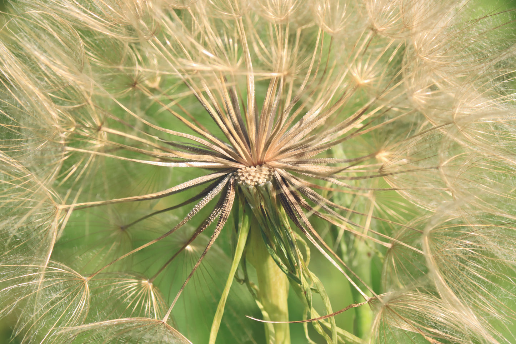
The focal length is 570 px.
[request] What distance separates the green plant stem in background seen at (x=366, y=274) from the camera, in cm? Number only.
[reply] 11.0
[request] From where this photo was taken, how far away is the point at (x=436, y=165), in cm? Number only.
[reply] 8.8
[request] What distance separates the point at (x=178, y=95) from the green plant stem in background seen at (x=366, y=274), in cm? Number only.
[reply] 5.0
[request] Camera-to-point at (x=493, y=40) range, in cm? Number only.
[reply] 9.7
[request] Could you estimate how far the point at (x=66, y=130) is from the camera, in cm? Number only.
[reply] 9.0
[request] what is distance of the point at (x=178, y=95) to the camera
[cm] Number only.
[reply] 10.8
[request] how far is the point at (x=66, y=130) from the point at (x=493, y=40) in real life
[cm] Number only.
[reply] 7.3
